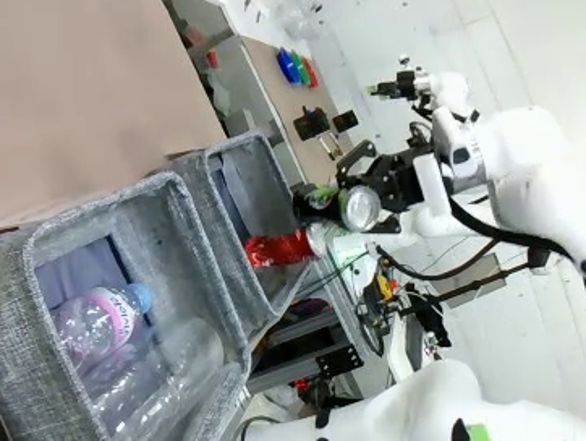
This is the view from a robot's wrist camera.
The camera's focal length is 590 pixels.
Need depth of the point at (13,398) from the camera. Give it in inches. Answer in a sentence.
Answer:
I'd estimate 12.3 inches.
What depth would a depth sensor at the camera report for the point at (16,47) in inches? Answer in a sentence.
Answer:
That's 22.0 inches.
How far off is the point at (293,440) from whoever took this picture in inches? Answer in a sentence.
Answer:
The point at (293,440) sits about 34.0 inches away.
